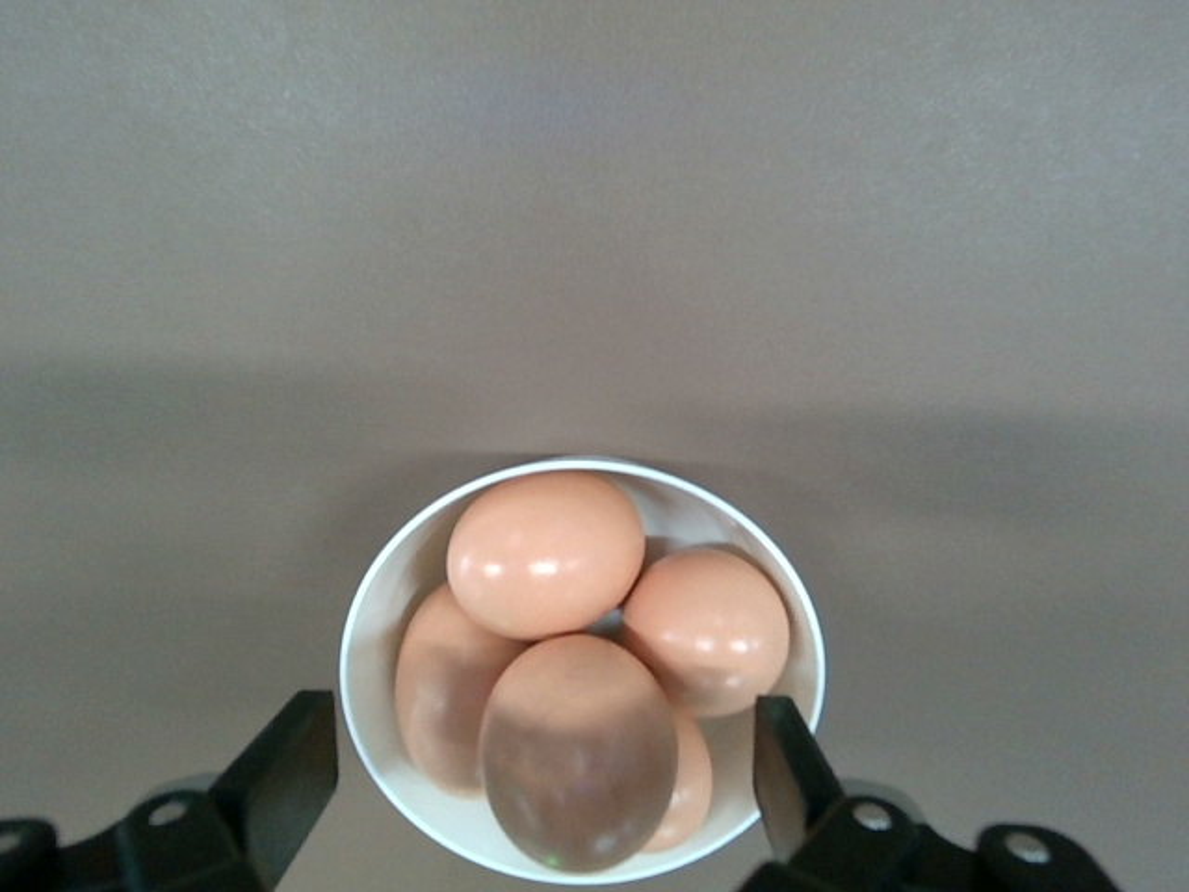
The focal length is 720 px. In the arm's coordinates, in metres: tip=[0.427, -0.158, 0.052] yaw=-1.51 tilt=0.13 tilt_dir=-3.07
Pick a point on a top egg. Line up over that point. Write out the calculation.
Top egg: pixel (574, 749)
Where the gripper would land: (551, 710)
Offset right in the image ≈ 0.006 m
Offset up in the image ≈ 0.002 m
Image right, in the arm's axes = (cos(yaw), sin(yaw)) = (cos(-1.51), sin(-1.51)) = (0.061, -0.998)
Image up, in the arm's axes = (-sin(yaw), cos(yaw)) = (0.998, 0.061)
Move = offset right × image right + offset up × image up = 0.006 × (0.061, -0.998) + 0.002 × (0.998, 0.061) = (0.002, -0.006) m
Target = tip + move = (0.427, -0.158) + (0.002, -0.006) = (0.429, -0.164) m
Distance to move = √(0.002² + (-0.006)²) = 0.006 m
Lined up to begin with (within 0.02 m)? 0.006 < 0.02, so yes
